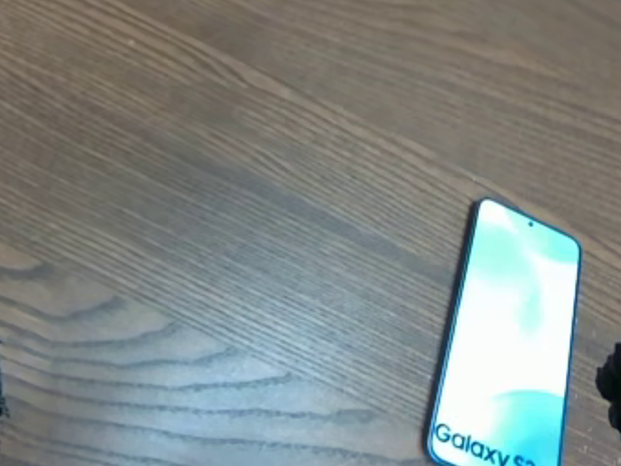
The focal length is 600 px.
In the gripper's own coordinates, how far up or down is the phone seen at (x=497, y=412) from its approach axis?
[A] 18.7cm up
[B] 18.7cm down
B
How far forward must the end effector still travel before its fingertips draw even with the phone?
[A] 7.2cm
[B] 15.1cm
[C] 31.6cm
B
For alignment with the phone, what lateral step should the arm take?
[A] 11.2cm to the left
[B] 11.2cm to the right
B
